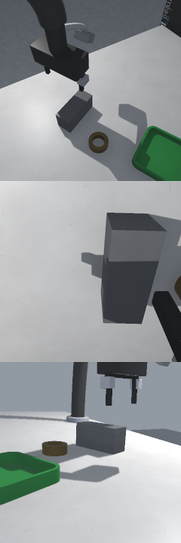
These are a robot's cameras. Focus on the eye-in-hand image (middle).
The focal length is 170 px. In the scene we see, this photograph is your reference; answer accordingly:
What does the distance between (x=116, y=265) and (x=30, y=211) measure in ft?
0.346

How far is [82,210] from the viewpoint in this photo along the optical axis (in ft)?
0.570

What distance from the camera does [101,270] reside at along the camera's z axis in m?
0.213

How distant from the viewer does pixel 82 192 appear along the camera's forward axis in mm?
165

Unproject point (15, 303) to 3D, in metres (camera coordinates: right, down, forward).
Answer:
(-0.107, 0.045, 0.244)

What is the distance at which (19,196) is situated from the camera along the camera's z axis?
0.546 feet

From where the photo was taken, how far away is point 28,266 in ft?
0.691

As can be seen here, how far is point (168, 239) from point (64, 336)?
21.4cm

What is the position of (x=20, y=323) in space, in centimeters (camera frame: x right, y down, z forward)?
(-11.0, 8.2, 26.8)

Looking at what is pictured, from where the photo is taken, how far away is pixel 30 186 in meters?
0.162

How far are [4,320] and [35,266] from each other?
0.117m

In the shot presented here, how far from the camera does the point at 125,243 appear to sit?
136 millimetres

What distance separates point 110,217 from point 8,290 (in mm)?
169

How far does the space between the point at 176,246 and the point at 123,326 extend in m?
0.145

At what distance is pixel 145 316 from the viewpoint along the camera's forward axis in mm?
258

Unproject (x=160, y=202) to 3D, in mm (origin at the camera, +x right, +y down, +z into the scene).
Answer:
(70, -69, 170)

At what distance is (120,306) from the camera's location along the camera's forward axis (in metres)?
0.174
